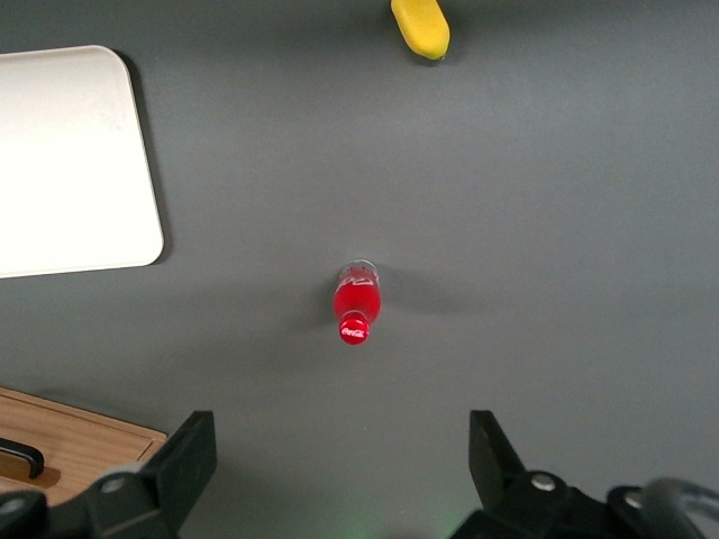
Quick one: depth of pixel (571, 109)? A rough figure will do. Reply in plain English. The depth of pixel (571, 109) is 526mm.
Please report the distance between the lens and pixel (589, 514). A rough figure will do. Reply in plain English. Pixel (589, 514) sits 91mm from the camera.
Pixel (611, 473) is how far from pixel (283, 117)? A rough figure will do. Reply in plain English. A straight line from pixel (283, 117) to pixel (611, 473) would be 694mm long.
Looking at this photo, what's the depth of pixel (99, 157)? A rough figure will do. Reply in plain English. The depth of pixel (99, 157) is 536mm.
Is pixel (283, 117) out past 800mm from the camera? no
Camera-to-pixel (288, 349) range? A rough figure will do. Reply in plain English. Pixel (288, 349) appears at a camera distance of 599mm.
